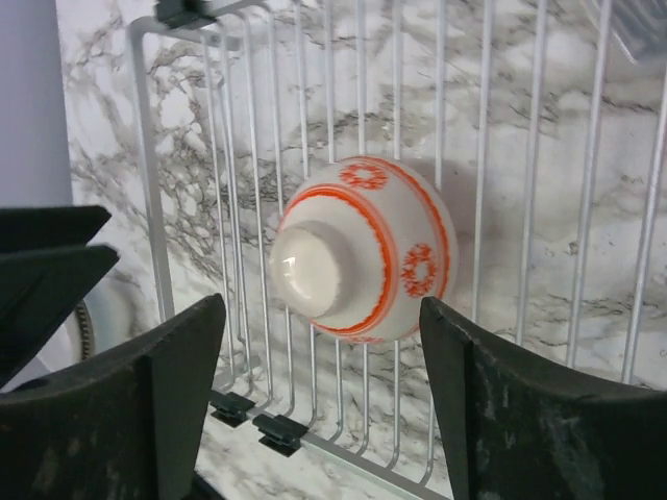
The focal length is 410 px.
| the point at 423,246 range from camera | 20.3 centimeters |
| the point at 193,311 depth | 12.6 centimeters |
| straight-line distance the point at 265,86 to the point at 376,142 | 11.8 centimeters |
